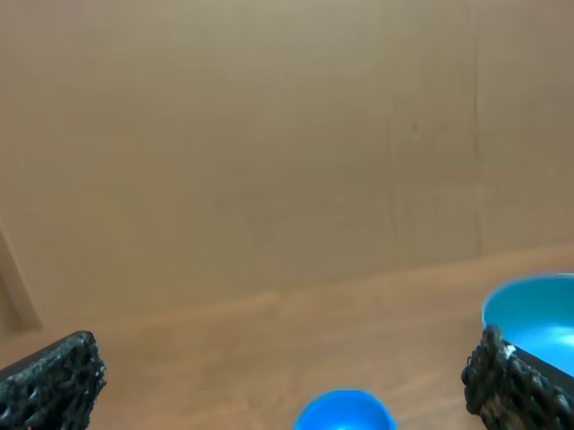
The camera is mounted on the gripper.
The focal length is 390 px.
The picture puts pixel <101, 29> at a depth of 56 cm.
The picture puts pixel <486, 401> at a depth of 9 cm.
The picture puts pixel <67, 388> at a depth of 8 cm.
